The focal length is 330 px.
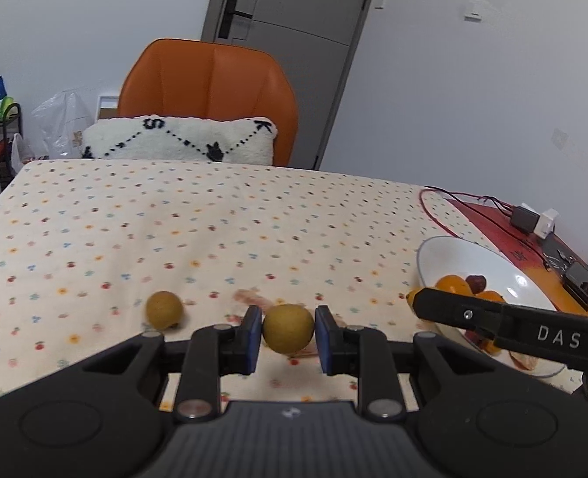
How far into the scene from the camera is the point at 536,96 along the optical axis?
2.485 ft

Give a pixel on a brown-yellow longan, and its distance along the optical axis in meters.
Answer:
(287,328), 0.140 meters

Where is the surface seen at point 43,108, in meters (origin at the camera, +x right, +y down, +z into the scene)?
(-1.170, -0.608, 1.091)

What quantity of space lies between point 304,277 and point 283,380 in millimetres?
112

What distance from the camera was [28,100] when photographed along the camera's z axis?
1.21 meters

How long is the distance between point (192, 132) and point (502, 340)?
733 mm

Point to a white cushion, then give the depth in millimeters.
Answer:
(180,141), 678 millimeters

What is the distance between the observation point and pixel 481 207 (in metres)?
0.65

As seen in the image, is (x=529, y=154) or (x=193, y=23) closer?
(x=529, y=154)

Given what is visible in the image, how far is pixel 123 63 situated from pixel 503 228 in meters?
1.78

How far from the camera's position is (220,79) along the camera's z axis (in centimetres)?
79.3

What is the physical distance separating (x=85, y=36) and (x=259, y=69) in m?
1.19

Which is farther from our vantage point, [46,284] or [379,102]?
[379,102]

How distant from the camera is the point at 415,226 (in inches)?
17.76

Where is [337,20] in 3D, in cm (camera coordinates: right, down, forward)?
(25.4, -126.1, 156.5)

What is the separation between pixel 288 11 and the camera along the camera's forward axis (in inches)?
57.37

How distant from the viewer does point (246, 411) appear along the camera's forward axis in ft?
0.19

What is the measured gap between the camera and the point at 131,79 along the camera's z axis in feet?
2.08

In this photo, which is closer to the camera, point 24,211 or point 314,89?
point 24,211

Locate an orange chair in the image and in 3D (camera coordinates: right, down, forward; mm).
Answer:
[211, 92], at (-224, -396, 801)
